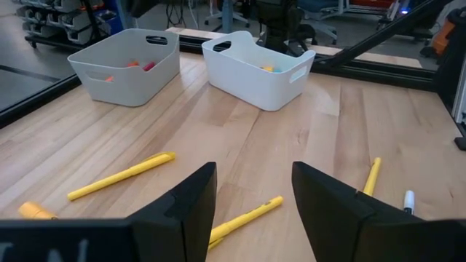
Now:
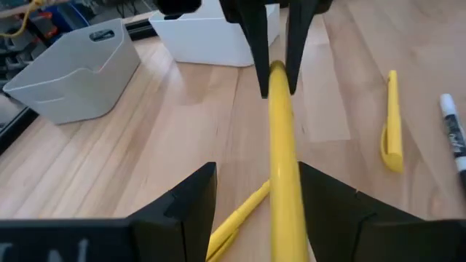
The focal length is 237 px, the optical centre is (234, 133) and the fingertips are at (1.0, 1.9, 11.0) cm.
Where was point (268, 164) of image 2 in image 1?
[261, 197]
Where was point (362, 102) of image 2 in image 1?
[348, 174]
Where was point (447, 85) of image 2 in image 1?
[415, 184]
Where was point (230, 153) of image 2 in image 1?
[233, 177]
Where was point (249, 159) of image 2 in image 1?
[246, 187]
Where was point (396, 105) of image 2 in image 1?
[371, 188]
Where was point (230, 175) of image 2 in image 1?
[227, 194]
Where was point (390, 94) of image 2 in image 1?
[370, 177]
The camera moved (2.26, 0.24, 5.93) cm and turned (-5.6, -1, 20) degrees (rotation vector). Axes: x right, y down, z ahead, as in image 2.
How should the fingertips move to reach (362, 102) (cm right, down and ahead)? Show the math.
In image 1: (348, 174)
Lens distortion: small
Corrected for the turn = (348, 174) rotated by (5.6, 1, -20) degrees = (356, 109)
Disparity in y = 109 - 102 = 7 px, too small to triangulate
Depth ≈ 26.1 cm
Right of the camera ≈ 14.3 cm
Down from the camera ≈ -3.4 cm
Offset = (right, down, depth) - fingertips = (14.3, -3.4, 26.1) - (1.0, 1.9, 11.0) = (13.3, -5.3, 15.1) cm
Between the fingers? no
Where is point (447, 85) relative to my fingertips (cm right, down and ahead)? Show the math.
In image 1: (415, 184)
Lens distortion: small
Corrected for the turn = (415, 184) rotated by (5.6, 1, -20) degrees = (424, 95)
Disparity in x = 424 - 447 = -23 px
Pixels from centre = 424 - 234 = 190 px
Depth = (focal length · move right - pixels from centre · move ahead) / disparity = (237 · 2.26 - 190 · 5.93) / (-23) = (535.62 - 1126.7) / (-23) = -591.08 / (-23) = 25.7 cm
Right of the camera ≈ 23.4 cm
Down from the camera ≈ -5.3 cm
Offset = (right, down, depth) - fingertips = (23.4, -5.3, 25.7) - (1.0, 1.9, 11.0) = (22.4, -7.2, 14.7) cm
Between the fingers? no
